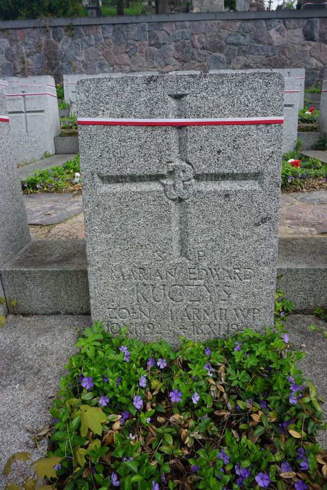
Operator: Estimate the camera's range to the red and white ribbon @ <180, 122>.
Robot: 3.9 ft
Operator: Along the viewing direction, how far away is the carved cross on headstone @ <182, 184>?
Robot: 4.1 ft
Operator: For the log: distance between the point at <161, 124> and the carved cross on headstone @ <182, 184>?
Robot: 0.5 ft
Operator: Work out how far the point at <177, 267> is from the camera's viewpoint.
Robot: 4.3 ft
Operator: Kindly provide the distance between the point at <151, 270> and the red and white ribbon @ <180, 122>.
Robot: 1.3 ft
Operator: If you measured straight from the point at <32, 401> to the point at <177, 267> with a ruler, what would you get?
Robot: 1.6 ft
Operator: please estimate depth for the point at <32, 401>
Robot: 4.0 ft
Operator: Let me know the depth of the point at <161, 124>.
Robot: 3.9 ft
